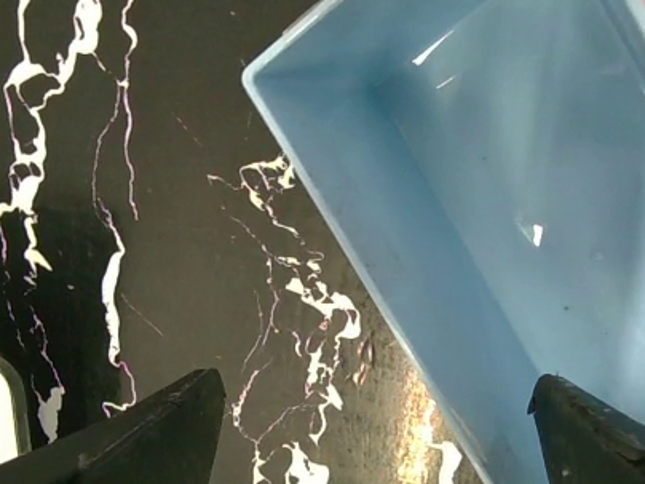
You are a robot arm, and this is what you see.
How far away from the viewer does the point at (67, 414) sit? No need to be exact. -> It's 28cm away.
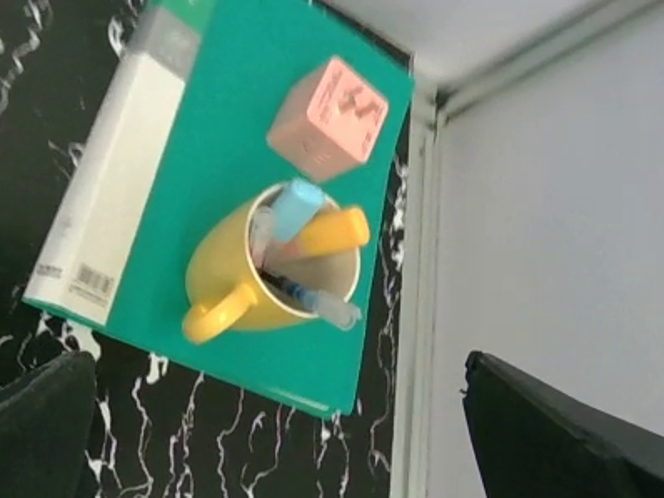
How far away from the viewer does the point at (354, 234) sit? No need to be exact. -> It's 38cm away.
